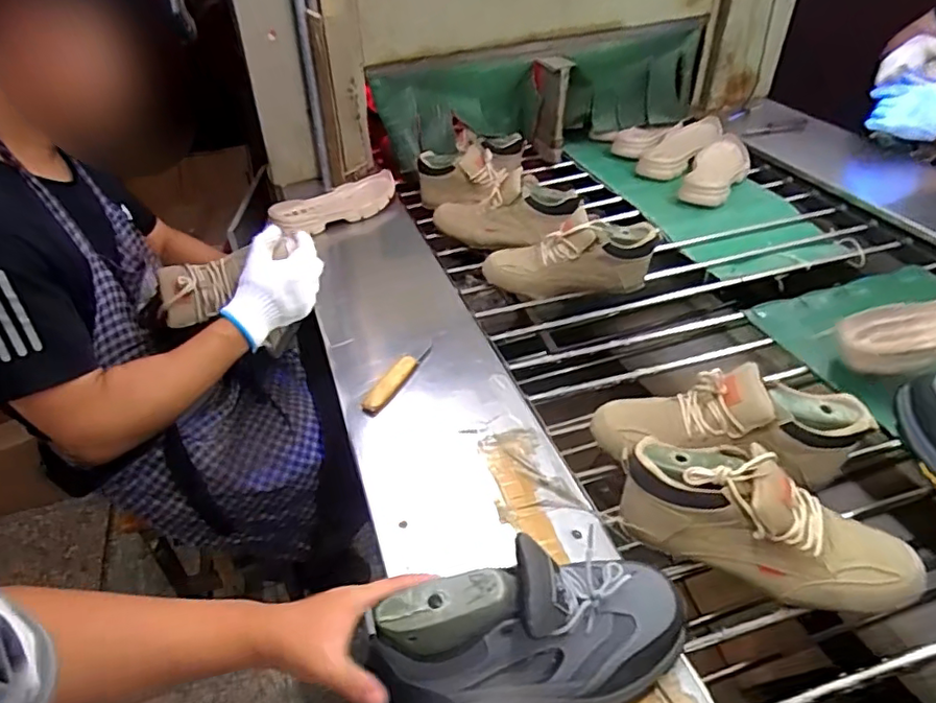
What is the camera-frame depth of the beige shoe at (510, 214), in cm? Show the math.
Edge pixels: (459, 241), (572, 190)
True size across the line of sight ≈ 23.9 cm
Size in pixels = √((572 − 459)² + (241 − 190)²) = 124 px
Focal length ≈ 600 px
Distance from the camera = focal length × true size ÷ size in pixels = 600 × 23.9 ÷ 124 = 115.6 cm
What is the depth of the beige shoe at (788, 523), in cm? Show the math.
Edge pixels: (625, 463), (926, 587)
True size across the line of sight ≈ 33.1 cm
Size in pixels = √((926 − 625)² + (587 − 463)²) = 326 px
Distance from the camera = focal length × true size ÷ size in pixels = 600 × 33.1 ÷ 326 = 60.9 cm
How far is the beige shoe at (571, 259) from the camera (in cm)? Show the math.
Edge pixels: (481, 267), (654, 253)
True size across the line of sight ≈ 29.8 cm
Size in pixels = √((654 − 481)² + (267 − 253)²) = 174 px
Distance from the camera = focal length × true size ÷ size in pixels = 600 × 29.8 ÷ 174 = 102.8 cm
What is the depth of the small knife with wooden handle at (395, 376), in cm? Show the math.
Edge pixels: (430, 344), (370, 416)
True size across the line of sight ≈ 13.1 cm
Size in pixels = √((430 − 370)² + (416 − 344)²) = 94 px
Distance from the camera = focal length × true size ÷ size in pixels = 600 × 13.1 ÷ 94 = 83.6 cm
